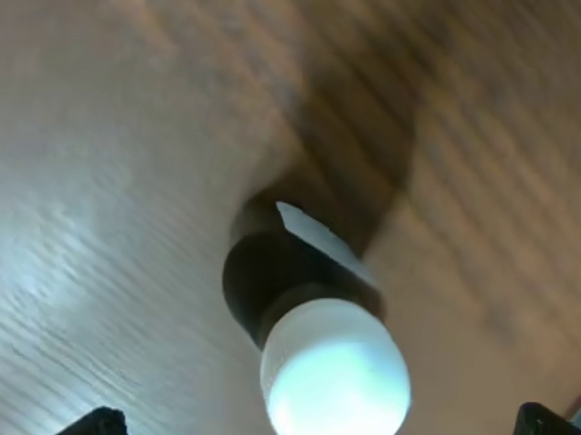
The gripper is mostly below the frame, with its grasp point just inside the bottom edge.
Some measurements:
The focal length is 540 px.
Query: Find the gripper displacement, left-right and up-down in the camera view, that aligns it with the bottle. Report lengths in cm. Count right and down as positive.
Result: (-0.1, -0.4)
Query: Tell me the distance between the camera and the bottle. Report lengths in cm.
Result: 13.0
